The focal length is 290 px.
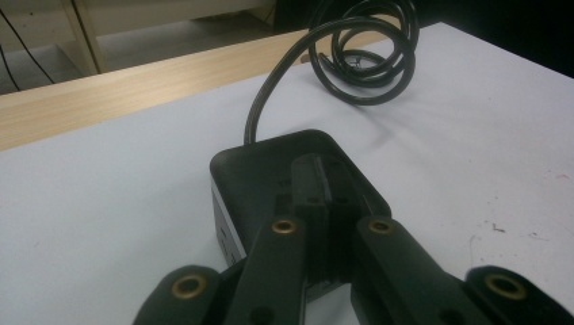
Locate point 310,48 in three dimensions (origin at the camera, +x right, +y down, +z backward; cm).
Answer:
(2.1, -10.4, -26.6)

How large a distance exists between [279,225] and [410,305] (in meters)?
0.034

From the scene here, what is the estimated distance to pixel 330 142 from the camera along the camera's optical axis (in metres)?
0.126

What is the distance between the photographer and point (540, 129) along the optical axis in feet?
0.911

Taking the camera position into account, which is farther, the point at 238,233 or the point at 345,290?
the point at 345,290

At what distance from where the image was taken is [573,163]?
24.7 cm

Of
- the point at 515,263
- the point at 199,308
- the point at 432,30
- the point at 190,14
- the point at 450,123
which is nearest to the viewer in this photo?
the point at 199,308

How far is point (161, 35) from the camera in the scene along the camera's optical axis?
1.524 meters

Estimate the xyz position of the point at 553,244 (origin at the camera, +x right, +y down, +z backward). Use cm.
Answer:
(16.9, 5.2, -18.6)

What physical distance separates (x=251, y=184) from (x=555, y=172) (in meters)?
0.267

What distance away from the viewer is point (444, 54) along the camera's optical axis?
0.368 metres

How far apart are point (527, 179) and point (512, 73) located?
201 millimetres

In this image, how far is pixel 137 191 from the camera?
17.2 centimetres

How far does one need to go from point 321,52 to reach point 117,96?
0.206 m

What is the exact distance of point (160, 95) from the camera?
270mm

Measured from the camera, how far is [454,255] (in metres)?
0.171

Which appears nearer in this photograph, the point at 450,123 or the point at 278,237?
the point at 278,237
